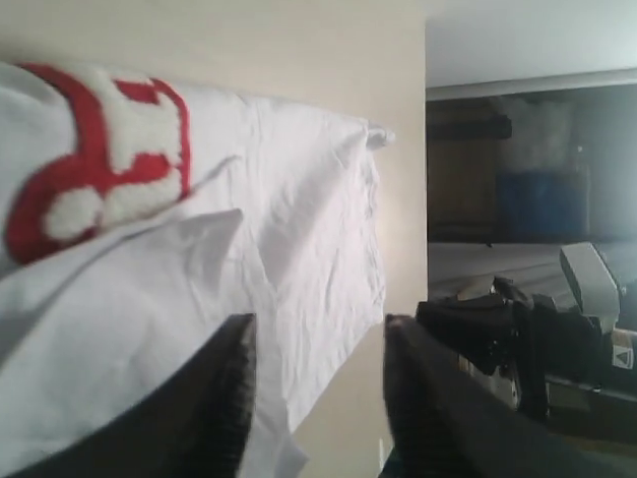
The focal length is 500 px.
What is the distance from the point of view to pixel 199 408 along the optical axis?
78 mm

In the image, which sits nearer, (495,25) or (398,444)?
(398,444)

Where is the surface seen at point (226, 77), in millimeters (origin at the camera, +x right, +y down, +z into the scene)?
(-54, -95, 291)

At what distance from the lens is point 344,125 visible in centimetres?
44.3

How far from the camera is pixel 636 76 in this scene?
1.10 metres

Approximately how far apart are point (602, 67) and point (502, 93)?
0.707ft

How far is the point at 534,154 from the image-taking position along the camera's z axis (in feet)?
8.18

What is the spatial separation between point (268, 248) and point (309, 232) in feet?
0.24

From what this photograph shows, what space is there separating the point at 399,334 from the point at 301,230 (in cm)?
25.0

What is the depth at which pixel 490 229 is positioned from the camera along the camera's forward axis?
2.55 meters

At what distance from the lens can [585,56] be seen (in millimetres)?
1038

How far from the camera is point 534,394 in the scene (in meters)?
0.40

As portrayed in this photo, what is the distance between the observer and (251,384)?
0.376 feet

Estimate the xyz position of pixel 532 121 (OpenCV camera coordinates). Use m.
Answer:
(1.076, -0.590, 2.507)

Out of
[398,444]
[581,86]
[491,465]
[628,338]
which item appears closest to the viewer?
[491,465]

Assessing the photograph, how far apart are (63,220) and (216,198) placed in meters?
0.09

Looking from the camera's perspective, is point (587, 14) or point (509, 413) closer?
point (509, 413)

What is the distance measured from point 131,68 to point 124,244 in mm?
88

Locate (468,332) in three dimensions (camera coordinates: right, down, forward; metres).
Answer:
(0.123, 0.076, 0.414)

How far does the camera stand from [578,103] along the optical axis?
96.50 inches

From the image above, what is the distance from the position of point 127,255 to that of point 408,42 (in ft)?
2.47

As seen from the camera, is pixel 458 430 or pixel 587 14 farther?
pixel 587 14

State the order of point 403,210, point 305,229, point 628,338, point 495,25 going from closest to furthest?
point 305,229 < point 628,338 < point 403,210 < point 495,25
